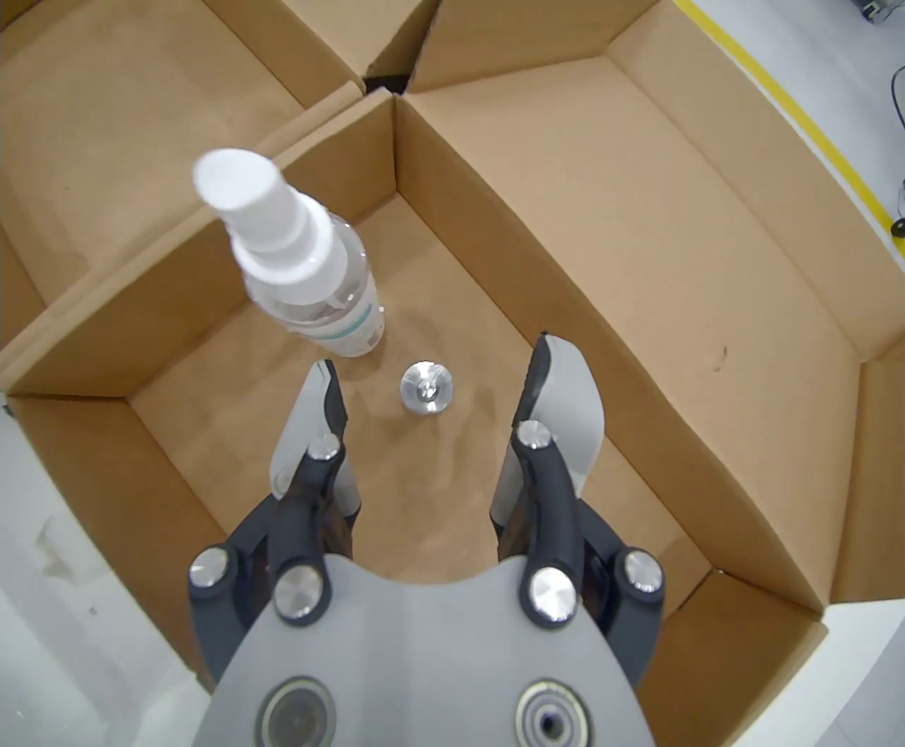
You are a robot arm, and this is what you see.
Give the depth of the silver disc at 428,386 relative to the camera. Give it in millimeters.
197 millimeters
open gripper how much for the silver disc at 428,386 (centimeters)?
3 centimeters
